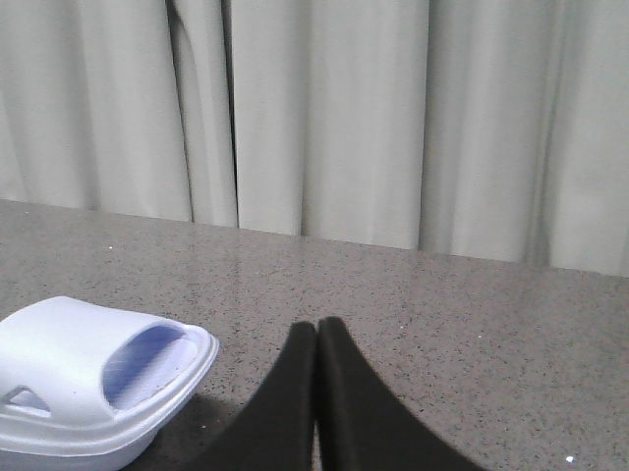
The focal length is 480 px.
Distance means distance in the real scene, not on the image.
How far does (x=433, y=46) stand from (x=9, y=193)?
696mm

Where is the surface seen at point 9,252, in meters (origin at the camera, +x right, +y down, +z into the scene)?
(-0.384, 0.034, 0.603)

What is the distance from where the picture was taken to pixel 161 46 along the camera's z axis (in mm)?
660

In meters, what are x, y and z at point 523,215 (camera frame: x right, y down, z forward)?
(0.262, -0.013, 0.618)

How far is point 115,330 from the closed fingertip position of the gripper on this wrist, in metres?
0.205

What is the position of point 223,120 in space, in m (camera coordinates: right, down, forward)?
(-0.131, -0.145, 0.664)

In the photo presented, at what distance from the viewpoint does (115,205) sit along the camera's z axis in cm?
77.1

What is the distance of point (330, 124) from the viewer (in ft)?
2.169

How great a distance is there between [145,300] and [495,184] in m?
0.435

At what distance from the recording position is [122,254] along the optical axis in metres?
0.611

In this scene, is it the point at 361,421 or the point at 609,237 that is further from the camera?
the point at 609,237

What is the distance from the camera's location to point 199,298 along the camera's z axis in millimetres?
510

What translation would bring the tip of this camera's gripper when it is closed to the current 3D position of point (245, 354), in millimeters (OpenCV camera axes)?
(-64, 81, 303)

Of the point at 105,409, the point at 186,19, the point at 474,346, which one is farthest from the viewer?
the point at 186,19

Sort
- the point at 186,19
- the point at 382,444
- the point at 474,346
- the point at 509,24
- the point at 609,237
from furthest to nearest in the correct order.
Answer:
the point at 186,19
the point at 609,237
the point at 509,24
the point at 474,346
the point at 382,444

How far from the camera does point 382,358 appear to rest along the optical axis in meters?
0.421

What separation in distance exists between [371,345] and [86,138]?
57.2cm

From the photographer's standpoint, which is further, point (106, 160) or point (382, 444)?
point (106, 160)

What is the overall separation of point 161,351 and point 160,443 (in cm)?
6.9

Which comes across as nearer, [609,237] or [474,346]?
[474,346]

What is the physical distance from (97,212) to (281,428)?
0.765 metres

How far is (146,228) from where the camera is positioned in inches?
27.50

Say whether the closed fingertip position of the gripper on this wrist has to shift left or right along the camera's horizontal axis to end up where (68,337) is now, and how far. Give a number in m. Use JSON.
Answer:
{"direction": "left", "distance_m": 0.140}

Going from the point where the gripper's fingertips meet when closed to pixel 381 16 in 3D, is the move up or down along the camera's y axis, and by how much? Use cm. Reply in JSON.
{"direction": "up", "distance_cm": 28.0}

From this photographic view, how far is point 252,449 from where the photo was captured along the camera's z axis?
0.215 feet

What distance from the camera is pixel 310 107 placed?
2.159 feet

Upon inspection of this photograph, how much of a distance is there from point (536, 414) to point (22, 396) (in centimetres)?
34.0
